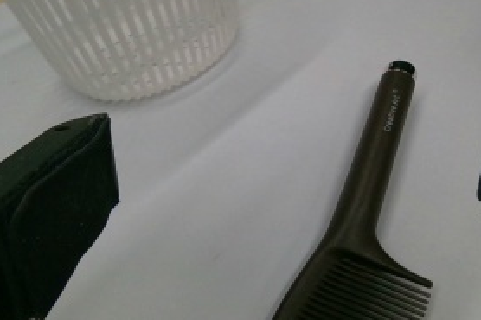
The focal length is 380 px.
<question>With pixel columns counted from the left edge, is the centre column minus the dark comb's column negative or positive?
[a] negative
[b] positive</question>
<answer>a</answer>
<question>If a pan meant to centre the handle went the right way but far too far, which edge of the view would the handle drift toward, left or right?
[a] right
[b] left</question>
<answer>b</answer>
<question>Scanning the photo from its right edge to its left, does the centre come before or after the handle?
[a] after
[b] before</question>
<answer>a</answer>
